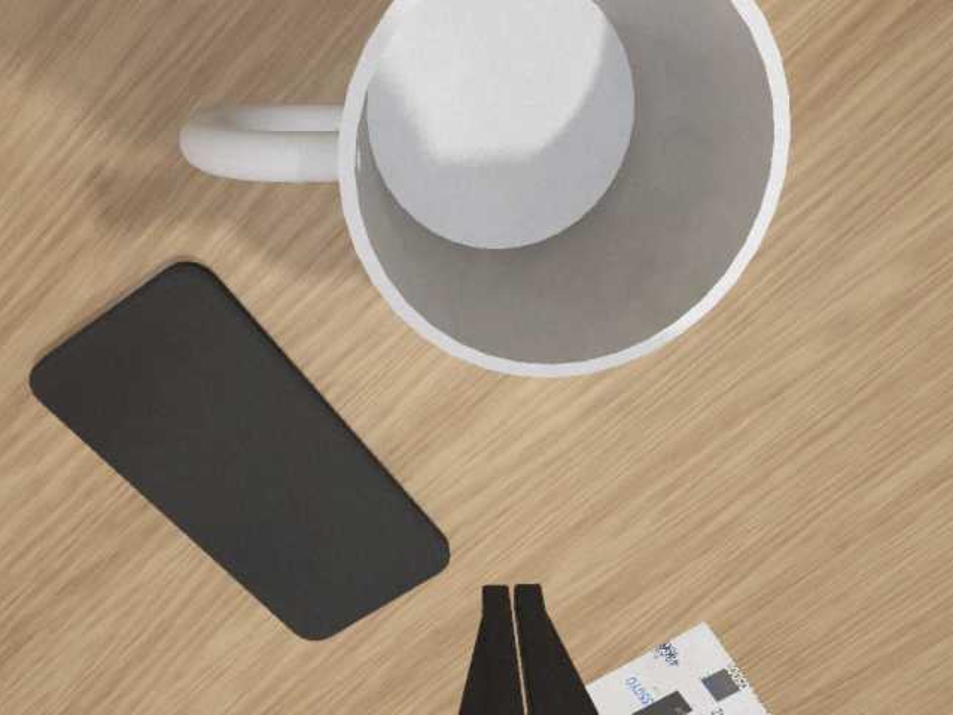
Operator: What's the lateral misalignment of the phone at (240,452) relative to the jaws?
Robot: 8.4 cm left
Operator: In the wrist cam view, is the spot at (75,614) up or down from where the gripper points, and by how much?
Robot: 8.8 cm down
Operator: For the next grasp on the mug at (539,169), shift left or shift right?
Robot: Right
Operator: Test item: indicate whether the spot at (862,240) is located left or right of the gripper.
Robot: Right
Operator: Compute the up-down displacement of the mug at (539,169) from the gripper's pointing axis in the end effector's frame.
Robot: 7.9 cm up
